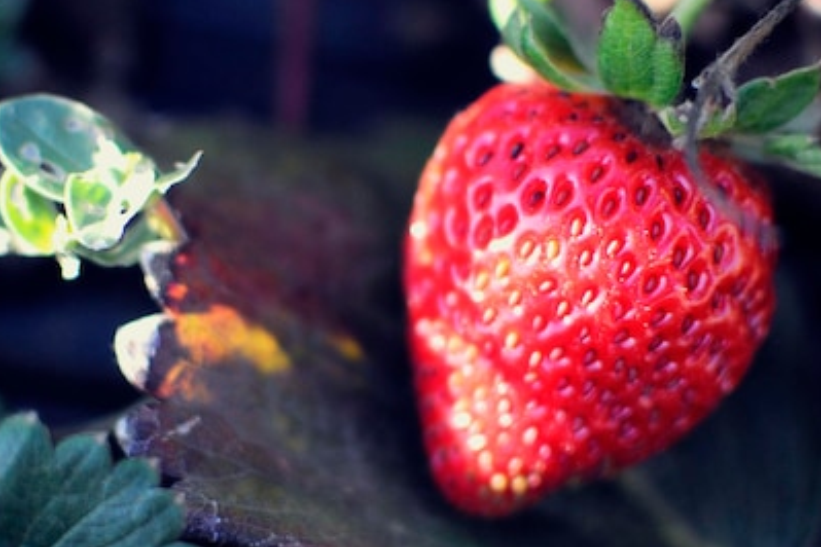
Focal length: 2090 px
**Find the distance between the ripe red strawberry at (x=573, y=290) and the camera.
(A) 17 centimeters
(B) 36 centimeters
(C) 8 centimeters**
(A)

**Of the surface at (x=550, y=200) and the surface at (x=50, y=38), which sits deeper in the scene?
(A) the surface at (x=50, y=38)
(B) the surface at (x=550, y=200)**
(A)

**What's the depth to the green calyx at (x=659, y=79)?
(A) 38 centimeters
(B) 17 centimeters
(C) 11 centimeters
(D) 25 centimeters**
(B)

**What's the range from the camera to the green leaf at (x=357, y=451)?
(A) 18 centimeters
(B) 11 centimeters
(C) 31 centimeters**
(A)

